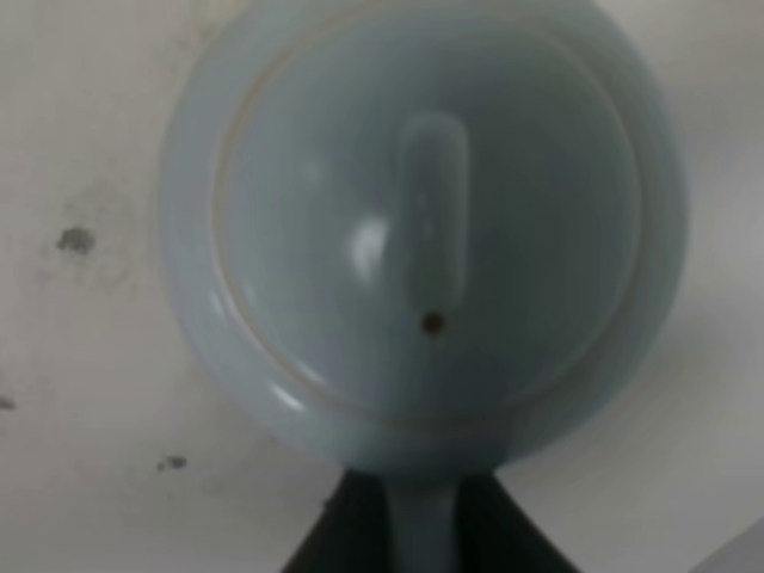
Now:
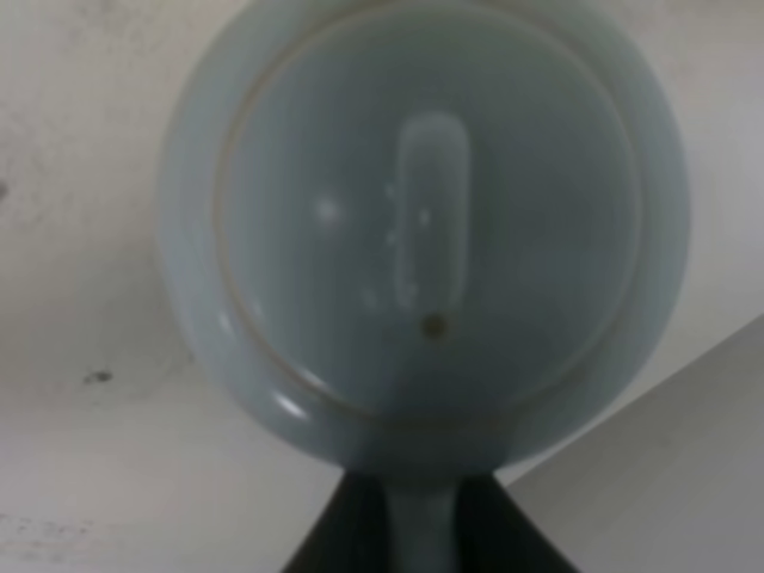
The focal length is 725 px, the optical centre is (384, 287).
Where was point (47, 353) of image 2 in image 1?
[123, 432]
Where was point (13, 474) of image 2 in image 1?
out of view
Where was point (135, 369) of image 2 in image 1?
[212, 454]
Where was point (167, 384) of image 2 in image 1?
[245, 475]
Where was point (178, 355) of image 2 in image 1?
[258, 438]
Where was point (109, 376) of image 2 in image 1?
[183, 462]
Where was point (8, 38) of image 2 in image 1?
[107, 73]
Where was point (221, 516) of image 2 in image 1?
out of view
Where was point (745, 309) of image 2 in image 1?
out of view
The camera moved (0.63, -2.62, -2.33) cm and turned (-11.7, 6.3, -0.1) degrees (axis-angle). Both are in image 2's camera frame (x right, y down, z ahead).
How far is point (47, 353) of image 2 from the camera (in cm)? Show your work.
In image 1: (123, 432)
Lens distortion: small
Corrected for the turn = (123, 432) rotated by (11.7, -6.3, 0.1) degrees = (35, 285)
Shift in y = 285 - 353 = -68 px
Pixels from centre = 285 - 287 = -2 px
Depth = (focal length · move down - pixels from centre · move ahead) / shift = (725 · (-2.62) - (-2) · (-2.33)) / (-68) = (-1899.5 - 4.66) / (-68) = -1904.16 / (-68) = 28.0 cm
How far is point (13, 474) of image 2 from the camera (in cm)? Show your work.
In image 1: out of view, so can't triangulate
Depth by eye ≈ 33.0 cm
